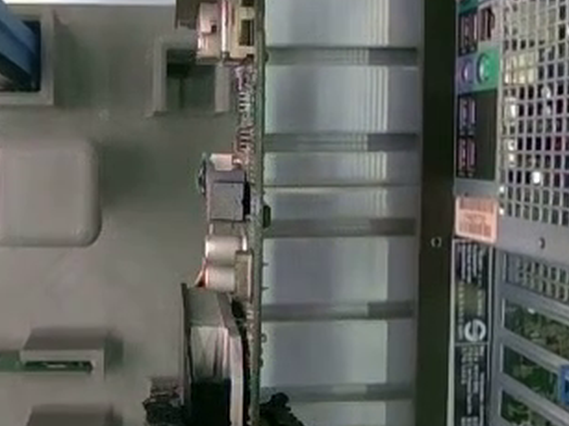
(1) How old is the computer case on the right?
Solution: Can't tell from the photo.
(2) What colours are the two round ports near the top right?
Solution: Purple and green.
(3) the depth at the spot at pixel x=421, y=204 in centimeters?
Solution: ~33.8 cm
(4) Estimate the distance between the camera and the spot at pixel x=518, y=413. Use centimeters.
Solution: ~32.4 cm
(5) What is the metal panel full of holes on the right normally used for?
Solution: It lets air flow through the computer case to keep it cool.
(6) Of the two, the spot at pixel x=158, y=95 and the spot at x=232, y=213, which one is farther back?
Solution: the spot at pixel x=158, y=95
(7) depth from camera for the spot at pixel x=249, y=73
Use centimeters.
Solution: ~15.0 cm
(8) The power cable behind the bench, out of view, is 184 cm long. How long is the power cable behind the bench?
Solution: 184 cm.
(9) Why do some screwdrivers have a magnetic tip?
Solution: The magnetic tip holds steel screws in place so they are less likely to fall off.
